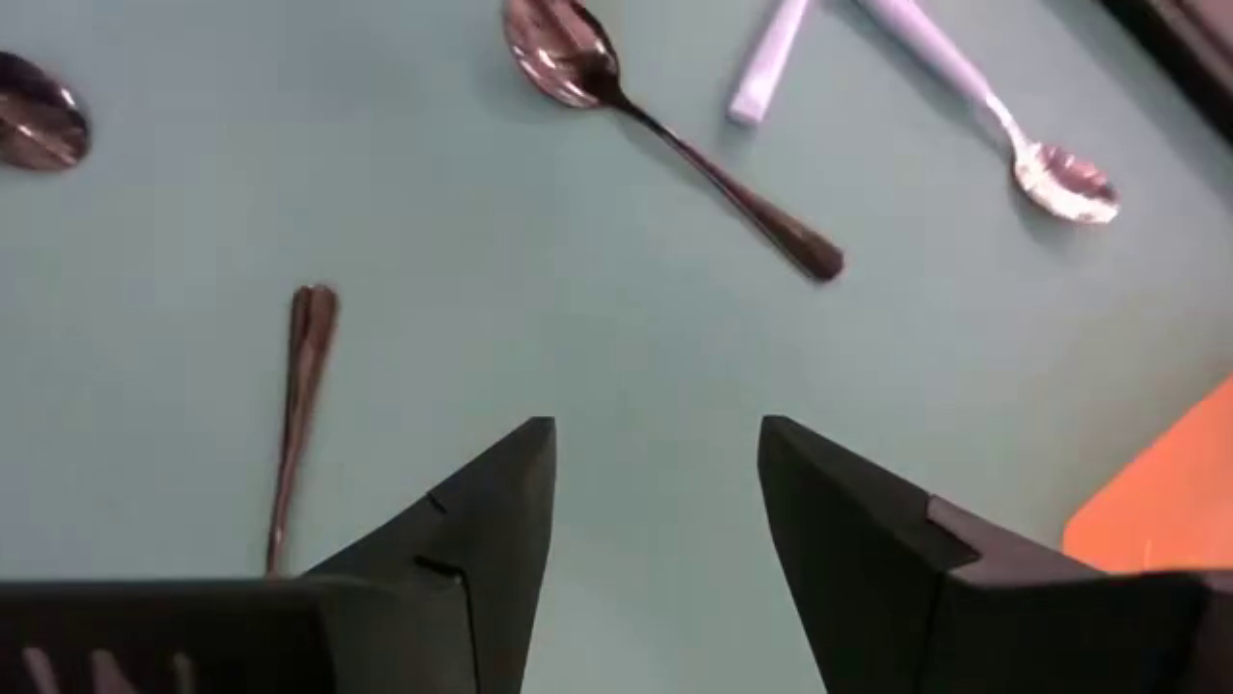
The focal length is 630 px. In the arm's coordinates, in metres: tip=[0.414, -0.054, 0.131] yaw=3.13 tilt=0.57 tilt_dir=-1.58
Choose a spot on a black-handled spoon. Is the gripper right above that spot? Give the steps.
Black-handled spoon: at (667, 135)
Spot straight below the gripper: (643, 467)
Error right in the picture ≈ 0.010 m
Error up in the picture ≈ 0.134 m
Picture right, in the arm's axes = (cos(yaw), sin(yaw)) = (cos(3.13), sin(3.13)) = (-1.000, 0.012)
Picture up, in the arm's axes = (-sin(yaw), cos(yaw)) = (-0.012, -1.000)
Move = error right · picture right + error up · picture up = 0.010 · (-1.000, 0.012) + 0.134 · (-0.012, -1.000) = (-0.012, -0.134) m
Goal = tip + move = (0.414, -0.054) + (-0.012, -0.134) = (0.402, -0.188) m
Distance to move = √((-0.012)² + (-0.134)²) = 0.135 m
Lined up (within 0.02 m)? 0.135 ≥ 0.02, so no
